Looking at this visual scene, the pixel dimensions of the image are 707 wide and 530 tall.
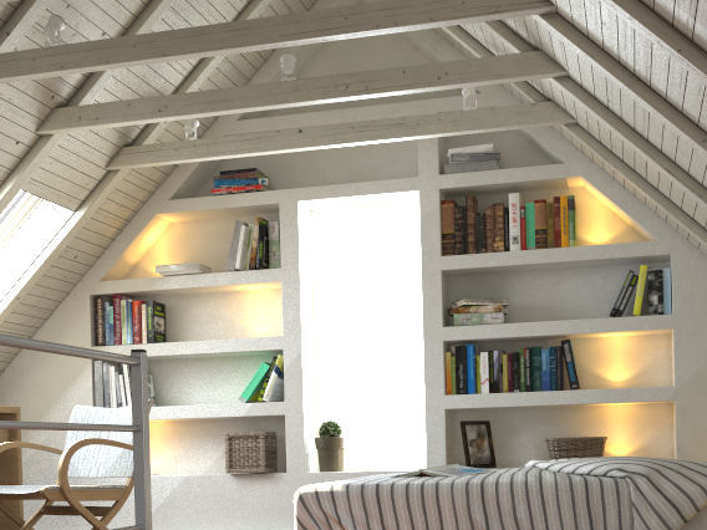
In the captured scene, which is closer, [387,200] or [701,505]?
[701,505]

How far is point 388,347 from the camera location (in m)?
5.61

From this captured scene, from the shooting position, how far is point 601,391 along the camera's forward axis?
4.96m

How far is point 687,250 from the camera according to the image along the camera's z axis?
4967 mm

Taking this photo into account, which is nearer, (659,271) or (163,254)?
(659,271)

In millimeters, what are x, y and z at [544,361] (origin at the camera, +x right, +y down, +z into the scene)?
(884, 444, 5073)

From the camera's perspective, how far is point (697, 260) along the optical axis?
195 inches

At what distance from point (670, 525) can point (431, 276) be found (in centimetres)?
243

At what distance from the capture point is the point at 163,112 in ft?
14.6

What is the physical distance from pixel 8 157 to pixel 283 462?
1.99 meters

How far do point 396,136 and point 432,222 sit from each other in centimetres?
60

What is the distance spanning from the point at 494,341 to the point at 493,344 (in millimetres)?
49

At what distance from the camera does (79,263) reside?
5562mm

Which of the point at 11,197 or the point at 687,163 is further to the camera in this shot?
the point at 11,197

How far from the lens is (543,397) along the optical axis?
198 inches

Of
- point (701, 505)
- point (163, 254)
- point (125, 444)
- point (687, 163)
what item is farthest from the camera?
point (163, 254)

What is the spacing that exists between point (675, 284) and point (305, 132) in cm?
177

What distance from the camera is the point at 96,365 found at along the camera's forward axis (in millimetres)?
5613

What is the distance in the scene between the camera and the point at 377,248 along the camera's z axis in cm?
571

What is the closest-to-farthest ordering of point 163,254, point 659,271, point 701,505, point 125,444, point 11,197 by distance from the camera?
1. point 701,505
2. point 125,444
3. point 11,197
4. point 659,271
5. point 163,254

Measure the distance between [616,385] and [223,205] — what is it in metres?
2.11

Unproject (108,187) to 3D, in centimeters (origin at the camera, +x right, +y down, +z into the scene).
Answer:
(-113, -35, 521)

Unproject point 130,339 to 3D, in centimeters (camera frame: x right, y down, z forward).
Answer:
(-114, 38, 560)
